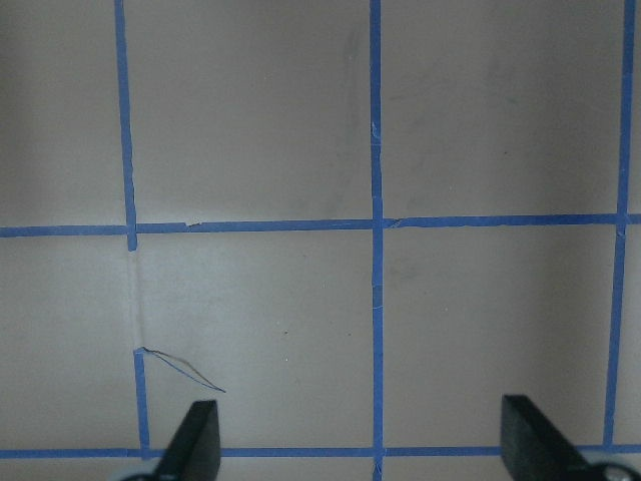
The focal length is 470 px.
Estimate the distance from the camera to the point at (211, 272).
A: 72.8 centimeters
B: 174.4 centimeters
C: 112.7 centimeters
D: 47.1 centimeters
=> D: 47.1 centimeters
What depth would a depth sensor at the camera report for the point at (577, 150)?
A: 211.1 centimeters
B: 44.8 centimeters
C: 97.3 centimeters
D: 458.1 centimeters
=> B: 44.8 centimeters
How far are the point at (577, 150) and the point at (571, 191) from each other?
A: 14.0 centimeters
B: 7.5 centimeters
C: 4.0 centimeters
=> C: 4.0 centimeters
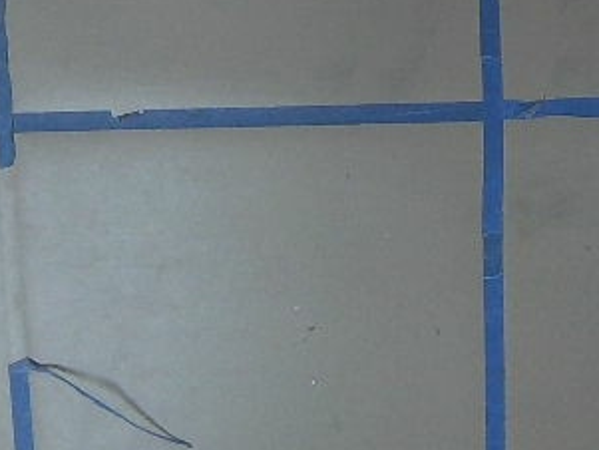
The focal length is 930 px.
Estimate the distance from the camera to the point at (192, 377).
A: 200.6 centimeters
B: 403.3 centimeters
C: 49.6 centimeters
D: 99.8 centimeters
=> C: 49.6 centimeters
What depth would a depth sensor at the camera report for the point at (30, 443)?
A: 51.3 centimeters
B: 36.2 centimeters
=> A: 51.3 centimeters
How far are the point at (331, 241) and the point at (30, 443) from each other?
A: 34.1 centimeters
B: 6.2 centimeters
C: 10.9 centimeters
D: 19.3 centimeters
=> D: 19.3 centimeters
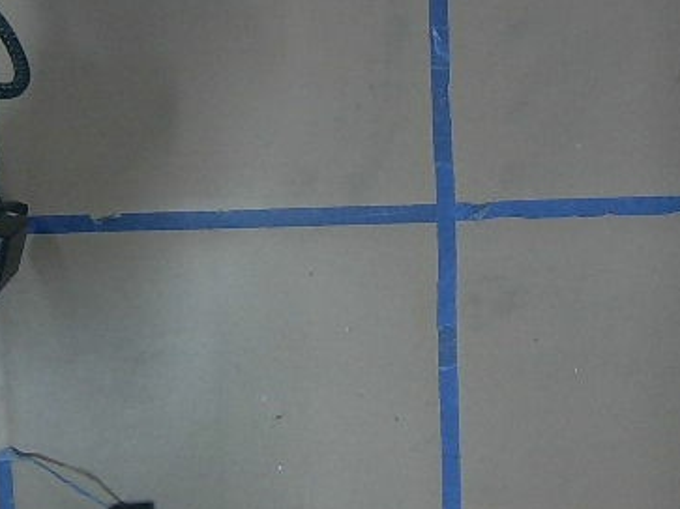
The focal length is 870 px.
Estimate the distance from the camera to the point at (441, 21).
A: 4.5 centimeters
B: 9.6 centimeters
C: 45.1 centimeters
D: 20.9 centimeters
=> C: 45.1 centimeters
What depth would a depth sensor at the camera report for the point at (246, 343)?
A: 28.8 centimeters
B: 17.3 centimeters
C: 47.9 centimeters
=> C: 47.9 centimeters
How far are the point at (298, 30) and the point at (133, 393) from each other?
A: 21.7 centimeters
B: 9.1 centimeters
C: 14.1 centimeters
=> A: 21.7 centimeters
